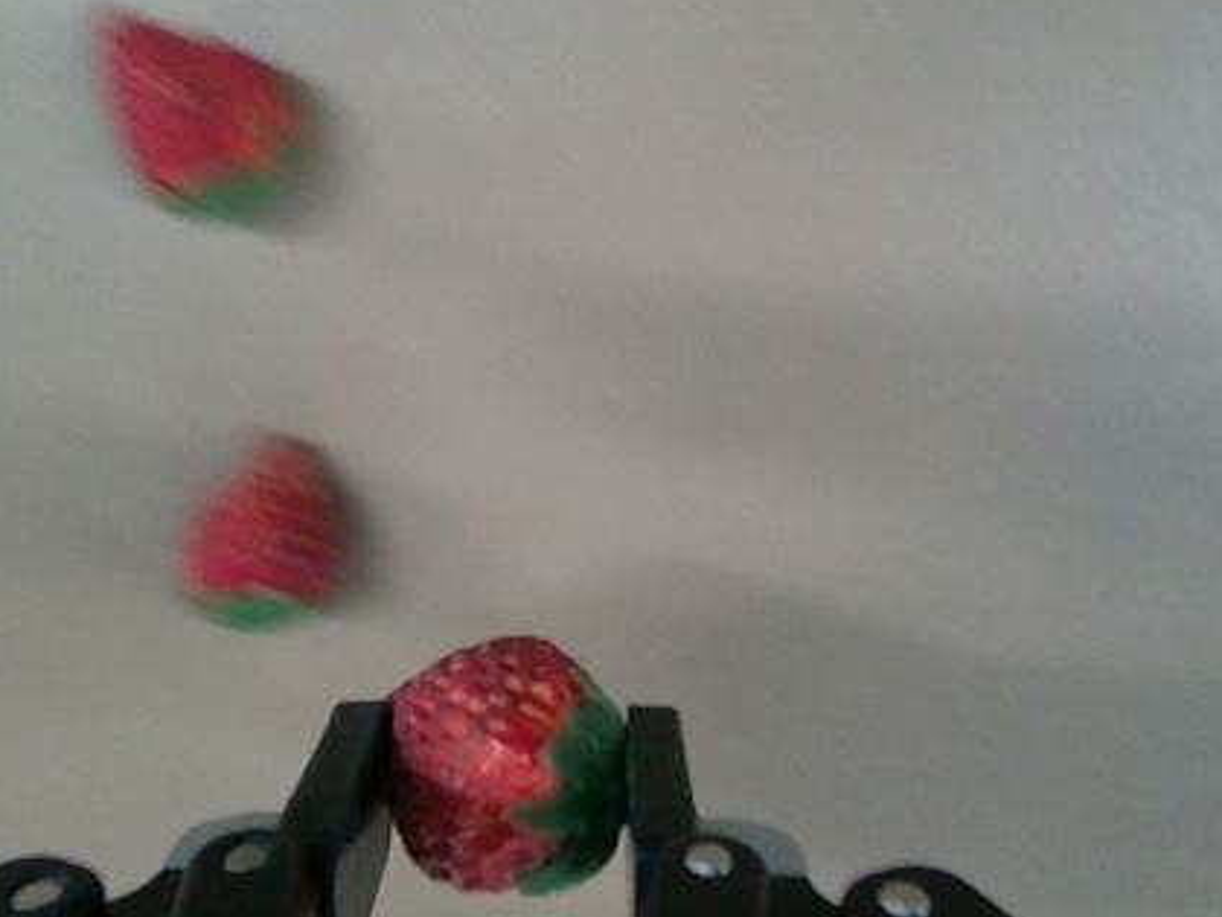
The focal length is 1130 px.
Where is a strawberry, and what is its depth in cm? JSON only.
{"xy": [504, 729], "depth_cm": 14.4}
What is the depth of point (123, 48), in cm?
19.5
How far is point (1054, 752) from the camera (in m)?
0.240
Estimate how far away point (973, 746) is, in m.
0.241
